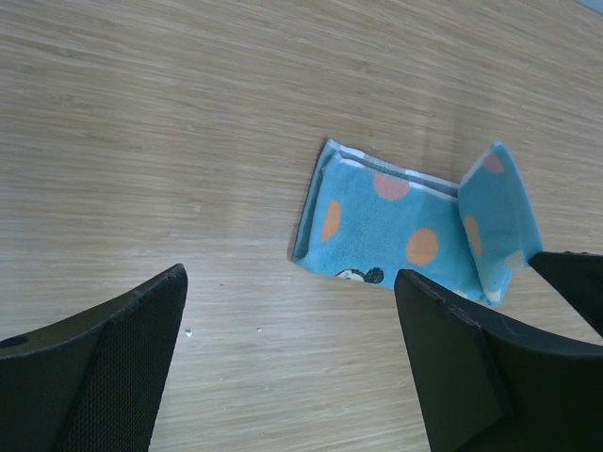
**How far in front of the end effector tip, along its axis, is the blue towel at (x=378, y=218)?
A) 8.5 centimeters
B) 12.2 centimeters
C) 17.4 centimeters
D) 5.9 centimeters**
C) 17.4 centimeters

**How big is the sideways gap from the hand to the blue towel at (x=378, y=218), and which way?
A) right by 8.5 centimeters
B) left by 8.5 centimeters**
A) right by 8.5 centimeters

